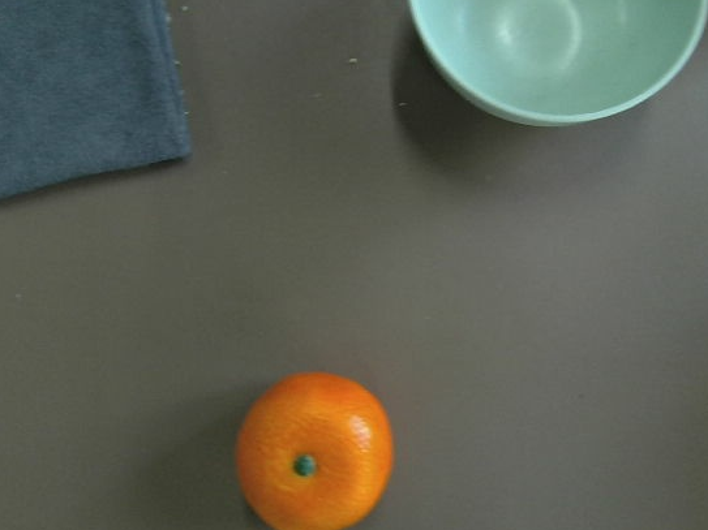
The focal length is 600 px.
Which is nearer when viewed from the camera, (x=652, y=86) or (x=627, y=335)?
(x=652, y=86)

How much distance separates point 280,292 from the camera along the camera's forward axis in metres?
0.32

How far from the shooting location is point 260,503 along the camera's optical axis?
0.902 feet

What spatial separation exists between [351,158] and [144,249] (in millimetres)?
121

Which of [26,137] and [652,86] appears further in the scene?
[26,137]

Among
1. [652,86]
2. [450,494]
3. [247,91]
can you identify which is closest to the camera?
[652,86]

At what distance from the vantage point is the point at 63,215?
33.0 cm

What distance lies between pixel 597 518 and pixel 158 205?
0.28 metres

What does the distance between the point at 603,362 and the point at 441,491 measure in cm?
10.7

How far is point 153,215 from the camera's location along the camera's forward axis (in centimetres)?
32.8

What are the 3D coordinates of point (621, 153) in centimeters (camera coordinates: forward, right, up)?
(31.6, 14.2, 6.0)

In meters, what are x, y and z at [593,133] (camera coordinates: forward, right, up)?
(0.318, 0.128, 0.071)

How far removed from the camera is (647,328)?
310mm

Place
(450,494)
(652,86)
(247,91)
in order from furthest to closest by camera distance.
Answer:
(247,91) > (450,494) > (652,86)

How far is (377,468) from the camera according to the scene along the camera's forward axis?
0.28 metres

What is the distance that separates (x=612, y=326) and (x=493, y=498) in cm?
10.8

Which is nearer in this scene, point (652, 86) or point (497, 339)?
point (652, 86)

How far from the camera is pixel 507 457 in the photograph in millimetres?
309

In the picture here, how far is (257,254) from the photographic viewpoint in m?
0.32

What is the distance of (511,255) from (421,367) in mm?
76

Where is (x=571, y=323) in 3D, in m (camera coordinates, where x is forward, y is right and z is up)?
(0.312, 0.114, -0.031)

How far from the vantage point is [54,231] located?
1.082ft

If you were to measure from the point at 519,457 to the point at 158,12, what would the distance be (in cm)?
30.5
